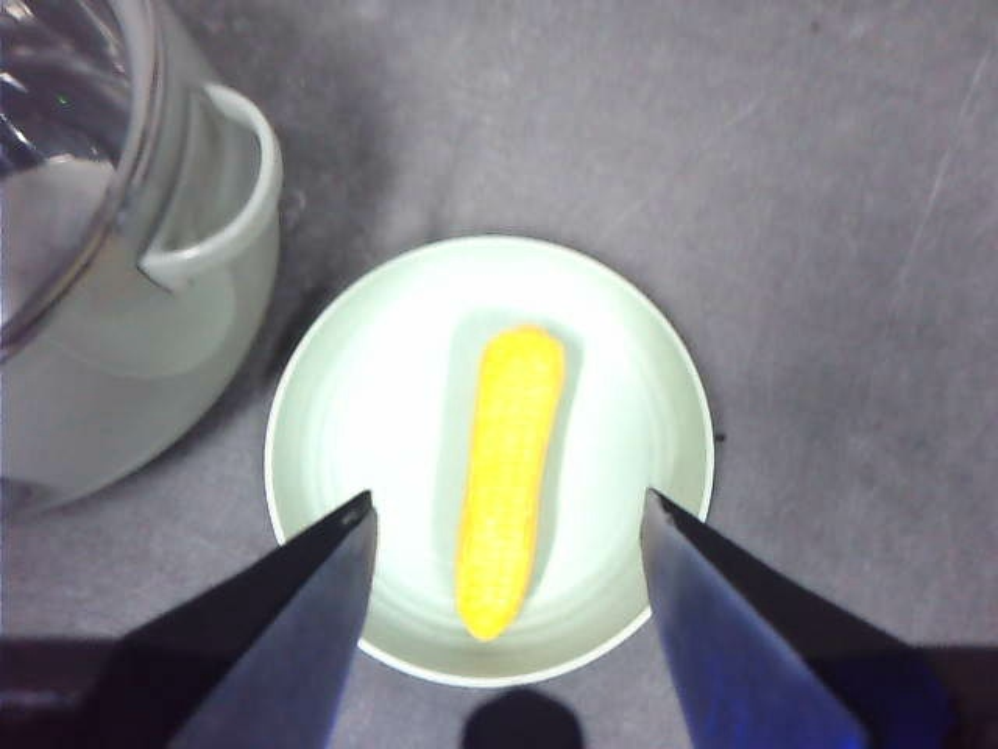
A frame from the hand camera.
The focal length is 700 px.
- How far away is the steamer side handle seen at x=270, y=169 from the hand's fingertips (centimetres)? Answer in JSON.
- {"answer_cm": 17}
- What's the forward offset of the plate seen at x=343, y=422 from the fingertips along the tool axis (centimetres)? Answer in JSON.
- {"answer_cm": 19}
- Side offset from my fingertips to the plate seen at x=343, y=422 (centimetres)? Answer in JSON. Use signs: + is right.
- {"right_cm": -8}
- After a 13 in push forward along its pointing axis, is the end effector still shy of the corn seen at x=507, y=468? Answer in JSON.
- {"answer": false}
